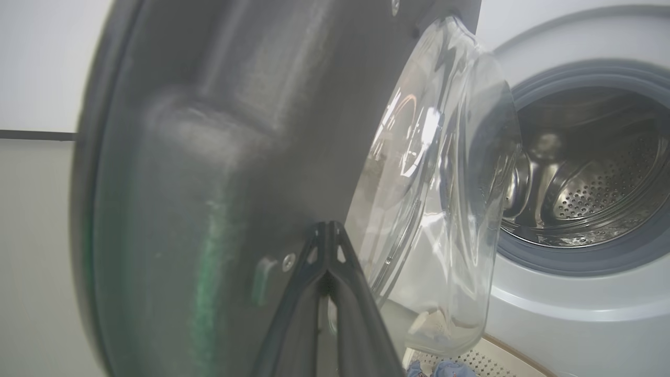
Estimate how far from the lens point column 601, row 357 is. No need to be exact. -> About 15 inches from the camera.
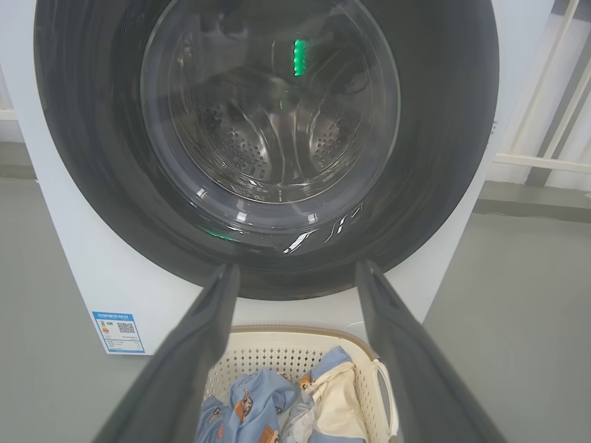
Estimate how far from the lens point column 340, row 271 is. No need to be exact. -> About 16 inches from the camera.
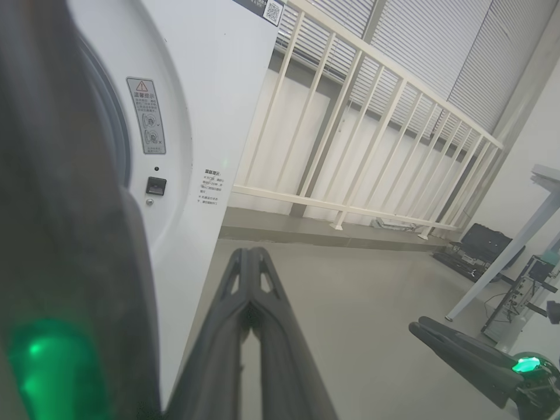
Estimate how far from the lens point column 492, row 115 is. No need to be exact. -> About 75 inches from the camera.
